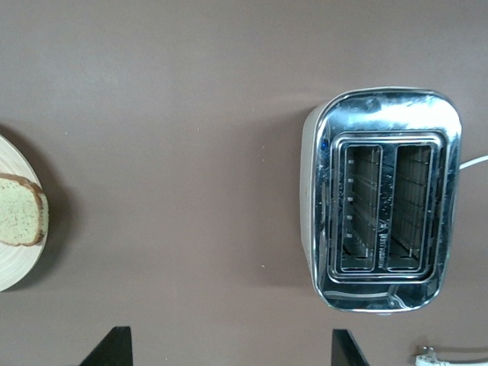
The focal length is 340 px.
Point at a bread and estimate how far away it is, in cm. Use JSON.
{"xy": [10, 202], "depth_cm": 52.1}
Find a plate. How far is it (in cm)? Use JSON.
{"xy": [2, 264], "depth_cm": 56.8}
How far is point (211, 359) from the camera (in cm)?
62.0
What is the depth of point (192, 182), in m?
0.550
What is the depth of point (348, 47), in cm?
49.7
